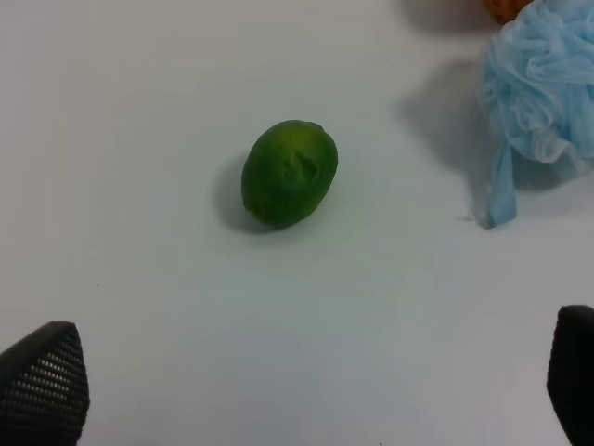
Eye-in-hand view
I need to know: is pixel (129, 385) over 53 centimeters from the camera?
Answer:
Nope.
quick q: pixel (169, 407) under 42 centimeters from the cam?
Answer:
Yep.
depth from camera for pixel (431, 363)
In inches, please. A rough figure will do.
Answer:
10 inches.
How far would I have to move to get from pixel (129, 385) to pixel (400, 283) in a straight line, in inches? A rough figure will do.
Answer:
5 inches.
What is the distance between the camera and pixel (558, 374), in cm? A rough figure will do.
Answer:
12 centimeters.
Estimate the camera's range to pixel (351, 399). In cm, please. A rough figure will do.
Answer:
24 centimeters.
